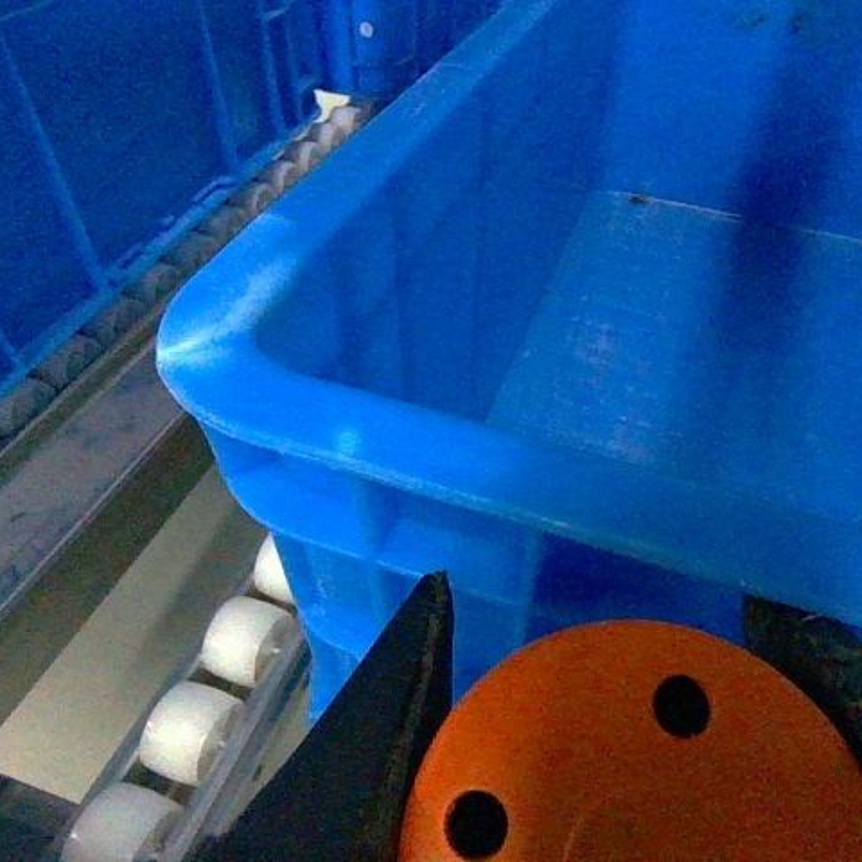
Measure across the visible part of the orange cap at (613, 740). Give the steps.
True size ≈ 4.3 cm
Edges: (433, 740), (844, 740)
Size in pixels = 844 − 433 = 411 px
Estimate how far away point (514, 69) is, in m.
0.24
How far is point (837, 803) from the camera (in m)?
0.07
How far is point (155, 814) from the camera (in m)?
0.22
